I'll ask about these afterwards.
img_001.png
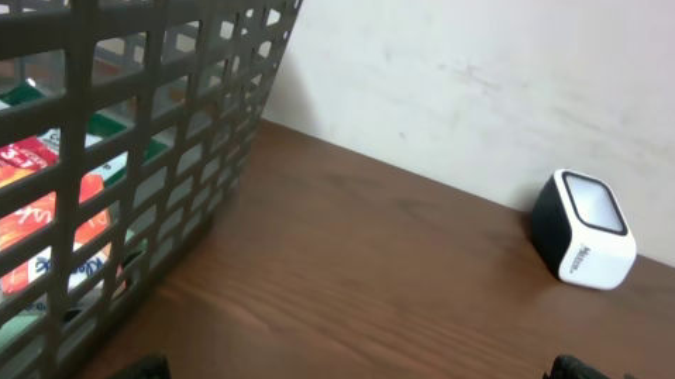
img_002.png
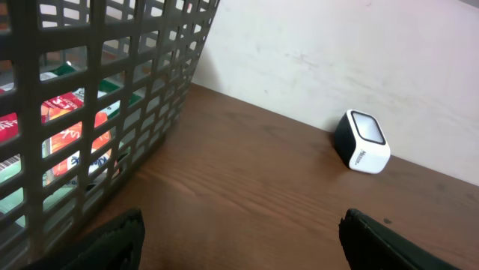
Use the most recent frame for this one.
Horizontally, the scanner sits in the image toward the right.
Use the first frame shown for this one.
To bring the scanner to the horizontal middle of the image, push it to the left.
